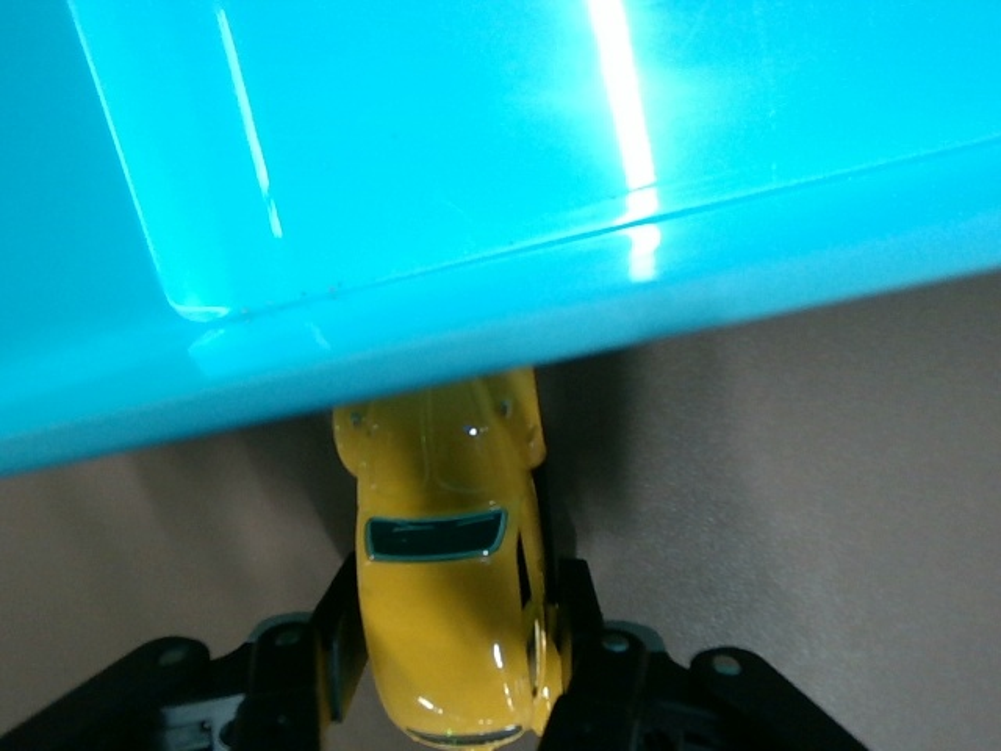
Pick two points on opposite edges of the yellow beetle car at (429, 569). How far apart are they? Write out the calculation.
Actual size ≈ 4.1 cm
Edge pixels: (358, 580), (544, 553)
Size in the image = √((544 − 358)² + (580 − 553)²) = 188 px
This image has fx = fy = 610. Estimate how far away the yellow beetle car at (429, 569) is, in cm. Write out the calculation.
Distance = focal length × actual size ÷ size in the image = 610 × 4.1 ÷ 188 = 13.3 cm
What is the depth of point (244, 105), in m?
0.141
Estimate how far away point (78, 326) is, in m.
0.146
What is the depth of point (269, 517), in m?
0.166
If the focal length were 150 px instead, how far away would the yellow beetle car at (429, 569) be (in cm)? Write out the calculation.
Distance = focal length × actual size ÷ size in the image = 150 × 4.1 ÷ 188 = 3.3 cm
